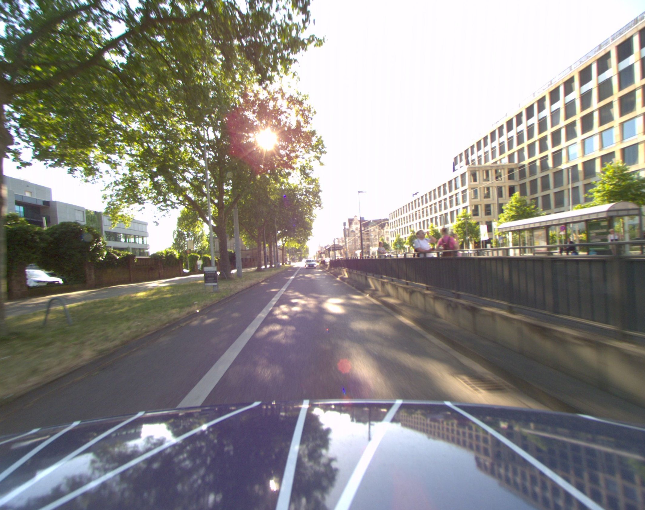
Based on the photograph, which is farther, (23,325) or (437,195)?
(437,195)

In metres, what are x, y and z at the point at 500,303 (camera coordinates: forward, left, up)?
(4.25, -2.65, -0.73)

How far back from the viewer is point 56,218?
52166mm

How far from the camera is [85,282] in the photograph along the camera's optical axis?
17.8 metres

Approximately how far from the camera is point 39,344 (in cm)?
528

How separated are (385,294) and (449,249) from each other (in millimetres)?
4385

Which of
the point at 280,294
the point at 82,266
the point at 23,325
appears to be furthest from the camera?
the point at 82,266

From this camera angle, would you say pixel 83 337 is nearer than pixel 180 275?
Yes

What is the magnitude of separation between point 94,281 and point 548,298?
79.6ft

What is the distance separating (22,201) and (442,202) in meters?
90.0

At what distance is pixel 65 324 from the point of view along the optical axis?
715 cm

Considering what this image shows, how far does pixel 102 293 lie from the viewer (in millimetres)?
15388

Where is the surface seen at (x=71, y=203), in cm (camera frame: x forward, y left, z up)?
(5564, 5361, 1085)

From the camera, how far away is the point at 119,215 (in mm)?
21703

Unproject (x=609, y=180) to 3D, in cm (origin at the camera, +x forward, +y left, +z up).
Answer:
(2800, -2715, 695)

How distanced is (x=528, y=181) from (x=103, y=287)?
73.4m

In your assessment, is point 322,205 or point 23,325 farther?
point 322,205

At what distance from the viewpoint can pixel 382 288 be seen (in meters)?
10.5

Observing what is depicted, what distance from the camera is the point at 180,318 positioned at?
23.6ft

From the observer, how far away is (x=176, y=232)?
63.1 m

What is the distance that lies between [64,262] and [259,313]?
55.9 ft

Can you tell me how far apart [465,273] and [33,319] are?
475 inches

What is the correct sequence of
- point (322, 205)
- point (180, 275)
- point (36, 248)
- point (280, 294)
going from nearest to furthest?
point (280, 294) → point (36, 248) → point (180, 275) → point (322, 205)
